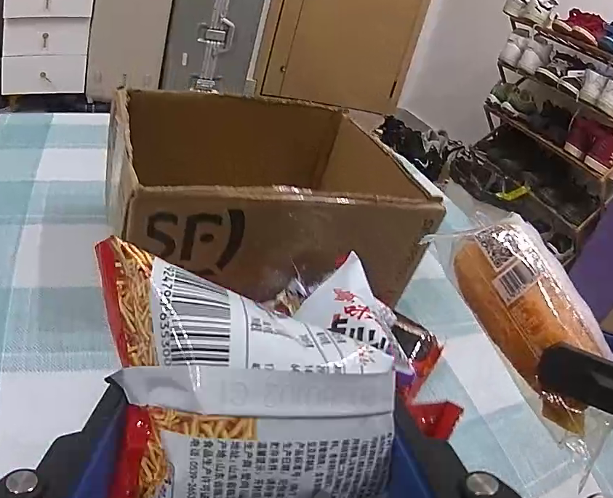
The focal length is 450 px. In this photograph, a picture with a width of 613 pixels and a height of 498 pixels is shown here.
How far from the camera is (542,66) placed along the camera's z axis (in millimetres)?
2087

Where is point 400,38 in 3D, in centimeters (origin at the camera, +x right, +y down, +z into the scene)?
(82.8, -178.0, 345.8)

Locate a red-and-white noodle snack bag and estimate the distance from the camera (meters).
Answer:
(257,403), 0.091 meters

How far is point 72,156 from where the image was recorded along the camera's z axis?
55.3 centimetres

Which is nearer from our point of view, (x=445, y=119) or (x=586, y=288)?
(x=586, y=288)

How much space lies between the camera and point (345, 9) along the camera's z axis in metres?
3.142

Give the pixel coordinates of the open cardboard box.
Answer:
[265, 185]

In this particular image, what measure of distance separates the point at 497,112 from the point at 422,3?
4.919 feet

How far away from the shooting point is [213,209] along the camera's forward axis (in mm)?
309

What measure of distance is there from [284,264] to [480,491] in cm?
30.6

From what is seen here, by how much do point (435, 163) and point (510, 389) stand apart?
244.3cm

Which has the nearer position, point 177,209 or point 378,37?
point 177,209

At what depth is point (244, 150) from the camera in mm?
509

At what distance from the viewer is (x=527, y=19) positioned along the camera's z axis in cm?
213.2

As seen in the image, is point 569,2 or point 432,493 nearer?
point 432,493

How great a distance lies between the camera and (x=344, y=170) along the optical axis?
0.517 metres

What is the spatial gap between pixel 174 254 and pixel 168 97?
0.688 ft

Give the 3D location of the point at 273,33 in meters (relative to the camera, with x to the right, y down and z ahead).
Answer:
(-0.208, -1.612, 3.075)

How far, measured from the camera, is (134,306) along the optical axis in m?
0.103
